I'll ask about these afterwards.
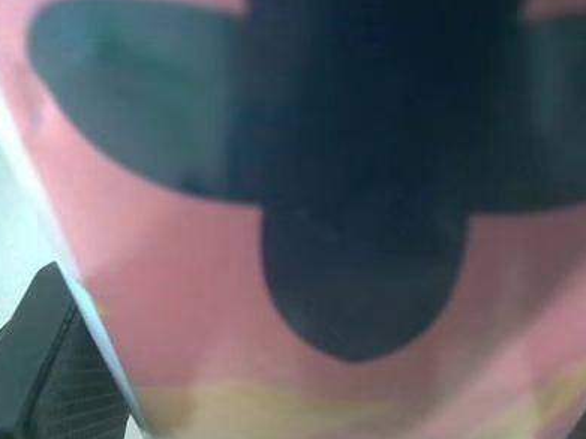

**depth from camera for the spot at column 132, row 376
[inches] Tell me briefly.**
Roughly 2.4 inches.

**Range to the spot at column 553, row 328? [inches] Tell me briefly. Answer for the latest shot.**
2.2 inches from the camera.

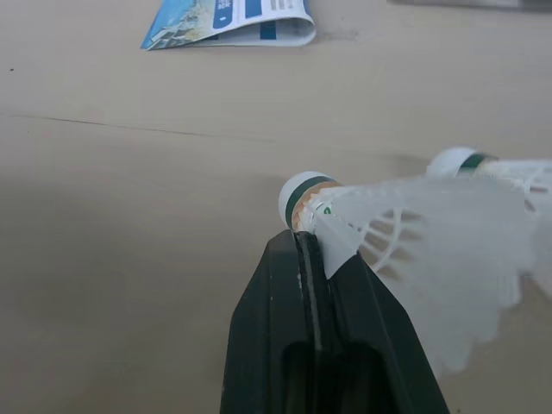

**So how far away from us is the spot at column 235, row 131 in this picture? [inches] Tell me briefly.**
About 7.4 inches.

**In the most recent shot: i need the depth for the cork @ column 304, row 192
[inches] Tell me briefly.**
Roughly 4.6 inches from the viewpoint.

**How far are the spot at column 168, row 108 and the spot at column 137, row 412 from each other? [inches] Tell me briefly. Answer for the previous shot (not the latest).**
The distance is about 1.6 inches.

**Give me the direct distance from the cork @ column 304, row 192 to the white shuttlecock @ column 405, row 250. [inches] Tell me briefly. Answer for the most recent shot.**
Just about 1.9 inches.

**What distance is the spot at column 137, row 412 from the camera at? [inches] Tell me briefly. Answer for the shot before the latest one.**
It's roughly 2.7 inches from the lens.

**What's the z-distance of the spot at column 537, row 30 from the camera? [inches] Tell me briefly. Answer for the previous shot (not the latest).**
1.5 inches, roughly.

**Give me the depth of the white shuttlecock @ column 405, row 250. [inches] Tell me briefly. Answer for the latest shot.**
Its depth is about 5.0 inches.

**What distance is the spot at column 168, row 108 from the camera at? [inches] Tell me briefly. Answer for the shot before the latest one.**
About 1.7 inches from the camera.

